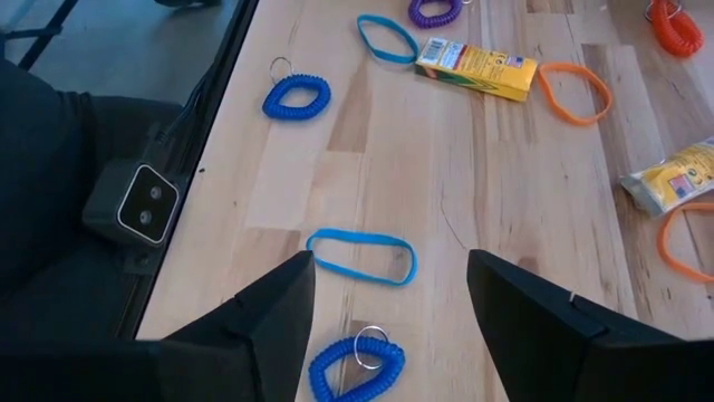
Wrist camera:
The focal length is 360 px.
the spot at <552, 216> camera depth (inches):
10.0
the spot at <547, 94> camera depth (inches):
11.8
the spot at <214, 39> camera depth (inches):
61.2
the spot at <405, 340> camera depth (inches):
8.8
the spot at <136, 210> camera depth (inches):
9.0
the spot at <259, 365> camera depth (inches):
2.4
